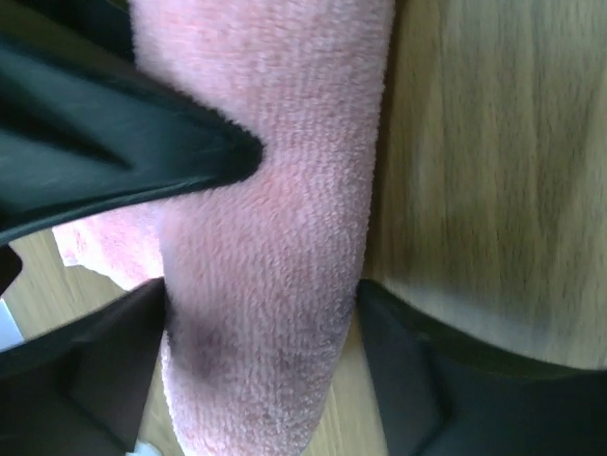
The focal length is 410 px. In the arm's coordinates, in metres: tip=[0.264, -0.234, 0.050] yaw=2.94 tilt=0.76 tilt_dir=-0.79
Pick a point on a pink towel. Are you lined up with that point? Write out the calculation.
Pink towel: at (261, 253)
Spot straight below the gripper: (261, 285)
Error right in the picture ≈ 0.013 m
Error up in the picture ≈ 0.025 m
Picture right, in the arm's axes = (cos(yaw), sin(yaw)) = (cos(2.94), sin(2.94)) = (-0.980, 0.200)
Picture up, in the arm's axes = (-sin(yaw), cos(yaw)) = (-0.200, -0.980)
Move = error right × picture right + error up × picture up = 0.013 × (-0.980, 0.200) + 0.025 × (-0.200, -0.980) = (-0.018, -0.022) m
New position = tip + move = (0.264, -0.234) + (-0.018, -0.022) = (0.246, -0.256) m
Distance to move = √((-0.018)² + (-0.022)²) = 0.028 m
Lined up (within 0.02 m)? 0.028 ≥ 0.02, so no
